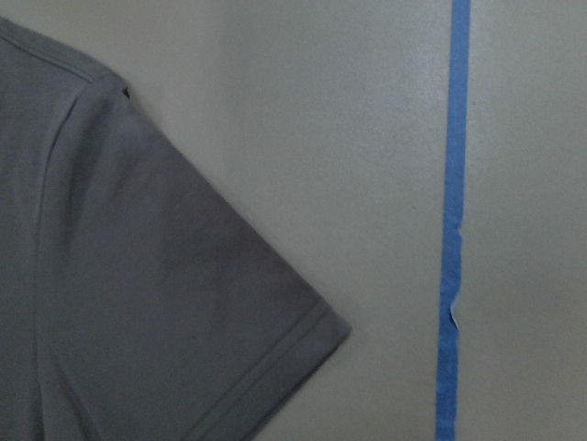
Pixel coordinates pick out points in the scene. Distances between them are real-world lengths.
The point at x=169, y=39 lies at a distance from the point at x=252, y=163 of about 10cm.
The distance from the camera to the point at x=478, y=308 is 21cm.
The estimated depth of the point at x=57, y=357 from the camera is 23cm.
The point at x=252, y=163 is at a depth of 24cm.
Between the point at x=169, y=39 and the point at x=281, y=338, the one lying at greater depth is the point at x=169, y=39.
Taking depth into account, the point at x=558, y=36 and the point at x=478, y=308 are 15cm apart.
